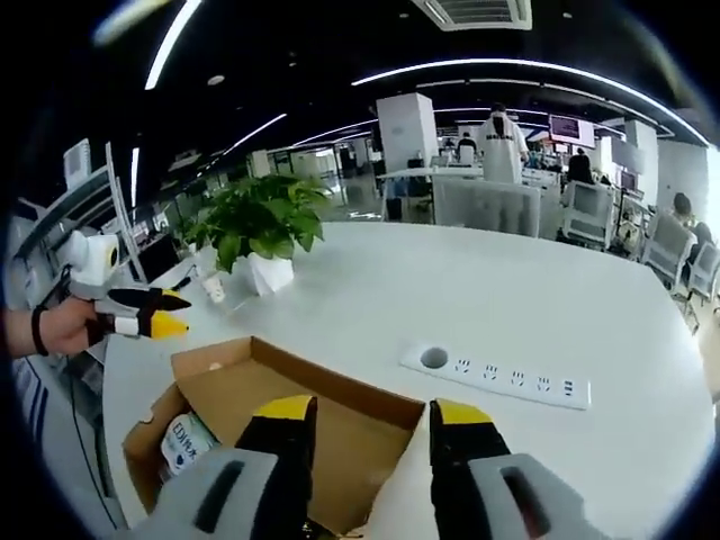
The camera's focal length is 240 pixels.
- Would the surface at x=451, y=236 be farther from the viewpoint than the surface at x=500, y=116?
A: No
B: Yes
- A
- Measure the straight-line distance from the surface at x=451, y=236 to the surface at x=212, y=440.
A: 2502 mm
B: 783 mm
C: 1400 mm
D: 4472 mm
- B
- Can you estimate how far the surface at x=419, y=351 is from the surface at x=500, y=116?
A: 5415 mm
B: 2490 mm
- B
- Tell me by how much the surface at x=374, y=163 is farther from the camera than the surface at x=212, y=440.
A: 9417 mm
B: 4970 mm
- B
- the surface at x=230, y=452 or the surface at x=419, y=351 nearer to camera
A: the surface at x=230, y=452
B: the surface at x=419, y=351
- A
